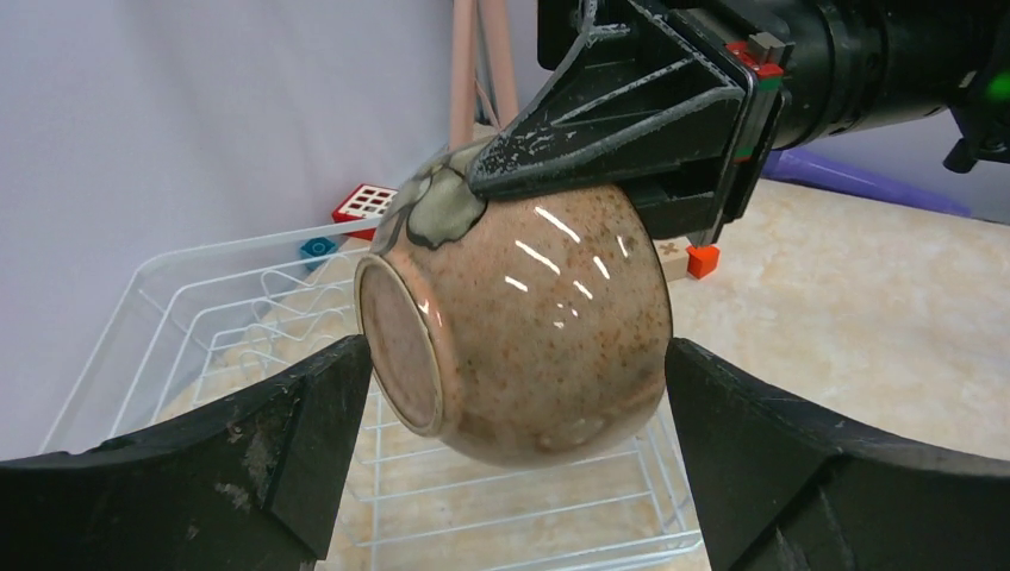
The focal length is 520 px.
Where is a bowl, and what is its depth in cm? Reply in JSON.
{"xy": [536, 321], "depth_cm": 14.3}
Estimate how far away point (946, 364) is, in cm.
41.3
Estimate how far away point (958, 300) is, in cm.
45.4
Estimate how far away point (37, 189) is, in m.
0.379
